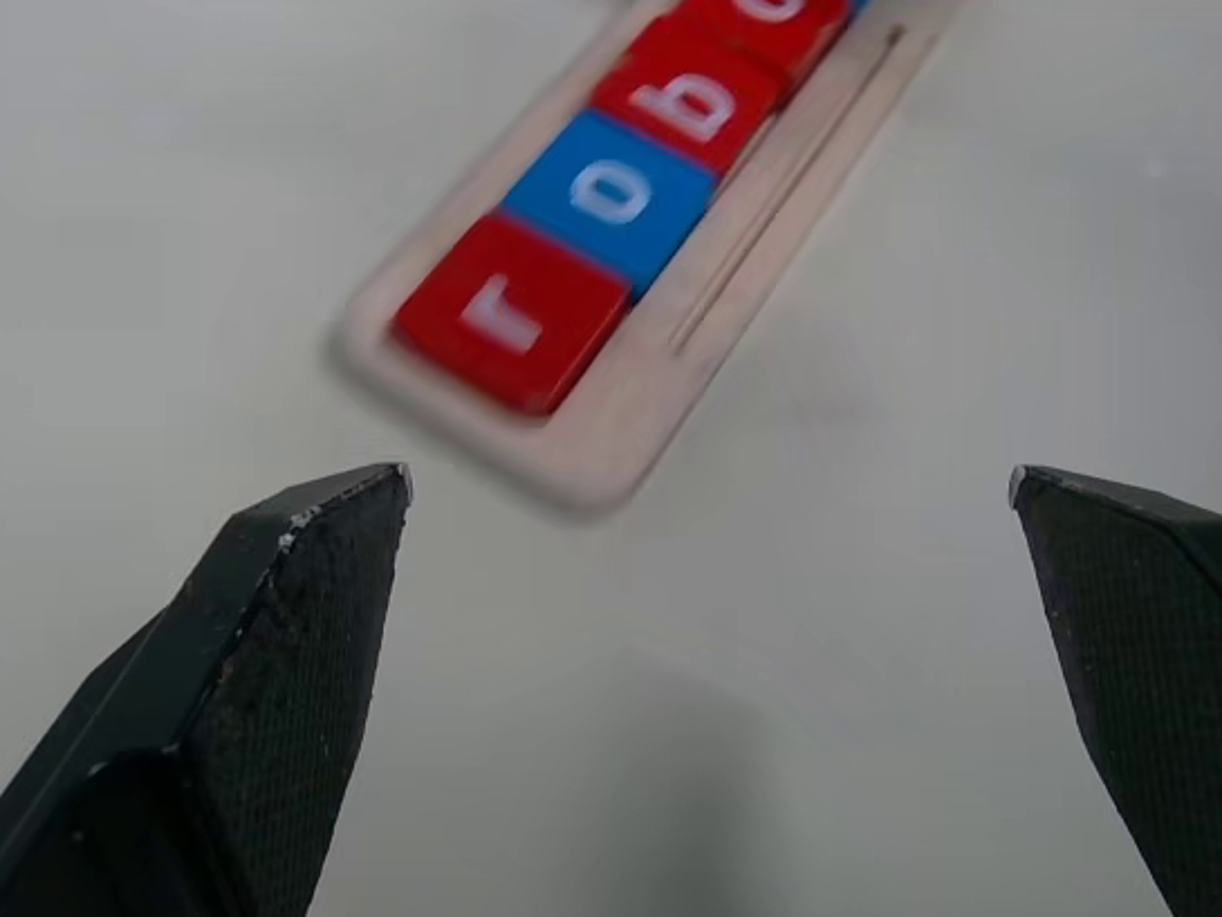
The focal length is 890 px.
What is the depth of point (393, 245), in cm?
16.3
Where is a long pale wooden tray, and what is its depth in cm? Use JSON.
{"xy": [584, 456], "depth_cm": 14.6}
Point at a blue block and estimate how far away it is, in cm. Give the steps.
Location: (604, 191)
Opposite edges: (545, 152), (683, 241)
Apparent span = √((683 − 545)² + (241 − 152)²) = 164 px
True span ≈ 3.1 cm
Distance = focal length × true span ÷ apparent span = 890 × 3.1 ÷ 164 = 16.8 cm
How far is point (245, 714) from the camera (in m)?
0.063
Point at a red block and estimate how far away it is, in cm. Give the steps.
Location: (514, 315)
Opposite edges: (438, 265), (590, 361)
Apparent span = √((590 − 438)² + (361 − 265)²) = 180 px
True span ≈ 3.1 cm
Distance = focal length × true span ÷ apparent span = 890 × 3.1 ÷ 180 = 15.3 cm
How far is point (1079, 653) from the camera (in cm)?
8.8
